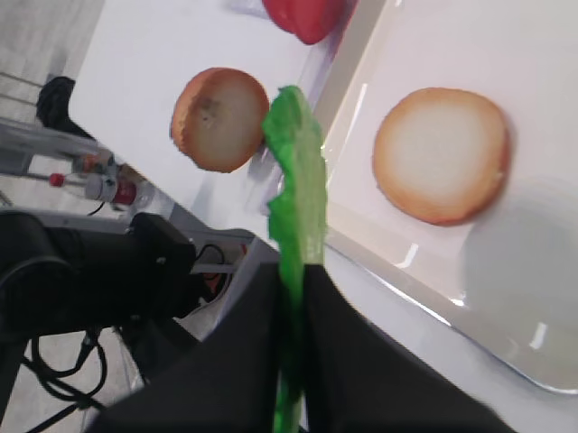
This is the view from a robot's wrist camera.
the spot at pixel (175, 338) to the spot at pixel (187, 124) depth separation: 118 mm
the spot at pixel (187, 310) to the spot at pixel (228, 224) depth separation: 1148 mm
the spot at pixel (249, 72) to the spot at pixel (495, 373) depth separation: 177 mm
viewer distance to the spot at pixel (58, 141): 1234 mm
